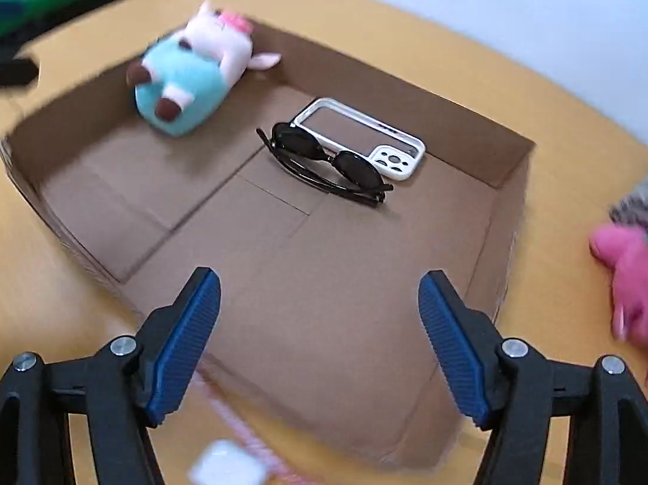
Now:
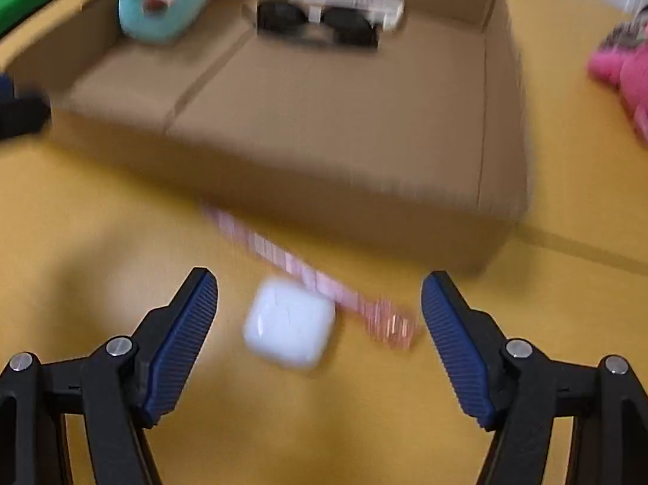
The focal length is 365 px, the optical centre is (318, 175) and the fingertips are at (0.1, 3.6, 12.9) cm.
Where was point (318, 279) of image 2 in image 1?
[260, 448]
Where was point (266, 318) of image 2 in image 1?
[210, 465]
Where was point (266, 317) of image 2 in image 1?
[211, 464]
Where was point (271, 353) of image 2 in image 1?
out of view
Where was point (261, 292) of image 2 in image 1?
[212, 449]
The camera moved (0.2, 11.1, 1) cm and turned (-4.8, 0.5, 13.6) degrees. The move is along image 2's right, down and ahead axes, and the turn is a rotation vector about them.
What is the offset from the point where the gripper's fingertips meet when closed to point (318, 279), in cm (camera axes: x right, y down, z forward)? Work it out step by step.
In image 1: (260, 448)
Lens distortion: too large to triangulate
Depth by eye ≈ 19.8 cm
Right of the camera ≈ 0.0 cm
Down from the camera ≈ 5.8 cm
From the fingertips = (right, down, depth) − fingertips = (0.0, 5.8, 19.8) − (0.1, 3.6, 12.9) = (-0.1, 2.2, 6.9) cm
Between the fingers? no
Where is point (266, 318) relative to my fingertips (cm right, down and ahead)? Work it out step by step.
In image 1: (210, 465)
Lens distortion: too large to triangulate
Depth by eye ≈ 16.4 cm
Right of the camera ≈ -2.5 cm
Down from the camera ≈ 6.9 cm
From the fingertips = (right, down, depth) − fingertips = (-2.5, 6.9, 16.4) − (0.1, 3.6, 12.9) = (-2.6, 3.3, 3.5) cm
Between the fingers? no
